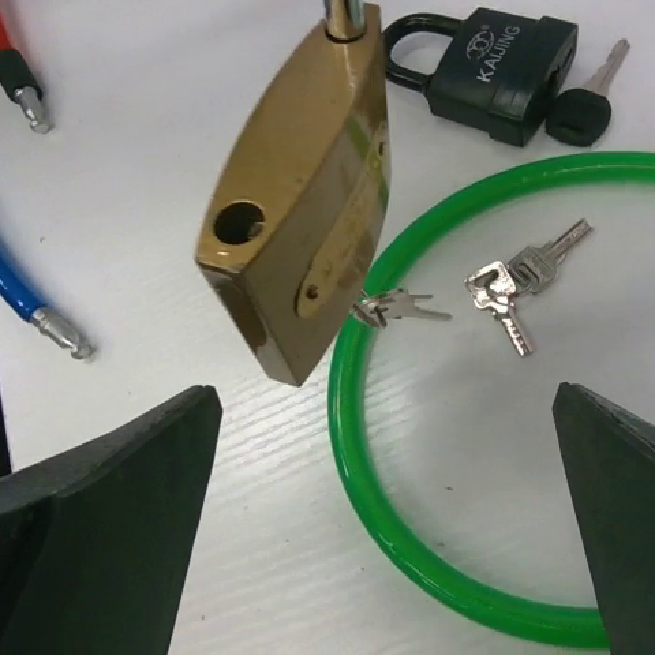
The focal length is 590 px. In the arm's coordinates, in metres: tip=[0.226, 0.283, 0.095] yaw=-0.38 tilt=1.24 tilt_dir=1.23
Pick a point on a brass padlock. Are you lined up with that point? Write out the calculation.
Brass padlock: at (296, 210)
Where the gripper would land if lowered vertically: (418, 448)
Offset right in the picture ~ -0.006 m
Offset up in the picture ~ 0.017 m
Picture right, in the arm's axes = (cos(yaw), sin(yaw)) = (cos(-0.38), sin(-0.38)) = (0.929, -0.371)
Picture up, in the arm's axes = (-sin(yaw), cos(yaw)) = (0.371, 0.929)
Move = offset right * picture right + offset up * picture up = -0.006 * (0.929, -0.371) + 0.017 * (0.371, 0.929) = (0.001, 0.018) m
New position = tip + move = (0.226, 0.283) + (0.001, 0.018) = (0.227, 0.301) m
Length of the move = sqrt(0.001**2 + 0.018**2) = 0.018 m
Lined up (within 0.02 m)? 0.018 < 0.02, so yes
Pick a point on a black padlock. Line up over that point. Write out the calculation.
Black padlock: at (490, 89)
Where the gripper would land if lowered vertically: (418, 448)
Offset right in the picture ~ 0.036 m
Offset up in the picture ~ 0.145 m
Picture right, in the arm's axes = (cos(yaw), sin(yaw)) = (cos(-0.38), sin(-0.38)) = (0.929, -0.371)
Picture up, in the arm's axes = (-sin(yaw), cos(yaw)) = (0.371, 0.929)
Move = offset right * picture right + offset up * picture up = 0.036 * (0.929, -0.371) + 0.145 * (0.371, 0.929) = (0.087, 0.121) m
New position = tip + move = (0.226, 0.283) + (0.087, 0.121) = (0.313, 0.404) m
Length of the move = sqrt(0.087**2 + 0.121**2) = 0.149 m
Already lined up (within 0.02 m)? 0.149 >= 0.02, so no
